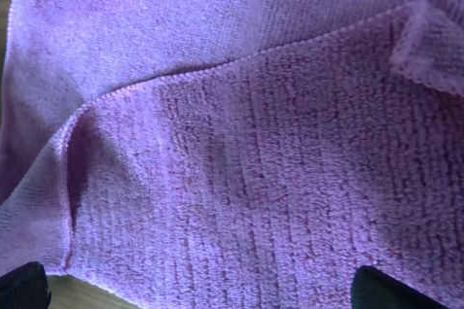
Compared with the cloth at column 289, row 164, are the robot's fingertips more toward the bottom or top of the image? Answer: bottom
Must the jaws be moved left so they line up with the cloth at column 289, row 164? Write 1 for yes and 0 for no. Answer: 0
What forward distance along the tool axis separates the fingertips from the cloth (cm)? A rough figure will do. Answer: roughly 4 cm
